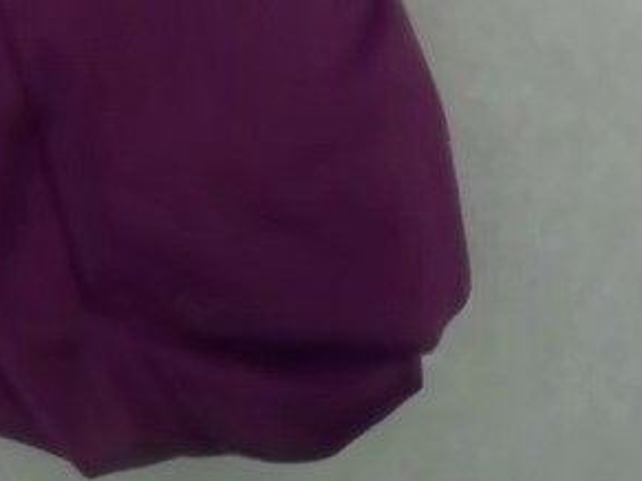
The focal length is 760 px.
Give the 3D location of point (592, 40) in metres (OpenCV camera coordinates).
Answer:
(0.075, -0.054, 0.194)

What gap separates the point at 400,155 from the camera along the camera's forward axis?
0.150m

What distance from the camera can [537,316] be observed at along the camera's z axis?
7.88 inches

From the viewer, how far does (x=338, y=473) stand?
0.186m

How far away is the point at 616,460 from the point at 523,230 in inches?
3.40

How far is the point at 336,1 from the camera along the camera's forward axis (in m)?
0.148

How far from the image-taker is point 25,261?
0.135 m

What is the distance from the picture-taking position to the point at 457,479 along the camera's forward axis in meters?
0.200

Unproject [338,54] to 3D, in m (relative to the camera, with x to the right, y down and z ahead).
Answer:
(0.004, -0.036, 0.147)

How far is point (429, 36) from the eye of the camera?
0.176 metres

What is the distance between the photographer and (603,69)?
19.7 cm

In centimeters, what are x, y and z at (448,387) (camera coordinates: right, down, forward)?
(3.4, 3.7, 19.3)

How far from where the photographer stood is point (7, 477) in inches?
6.10

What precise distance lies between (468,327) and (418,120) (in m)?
0.062

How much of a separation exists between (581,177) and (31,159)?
140 millimetres

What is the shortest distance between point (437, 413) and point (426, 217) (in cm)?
6.4
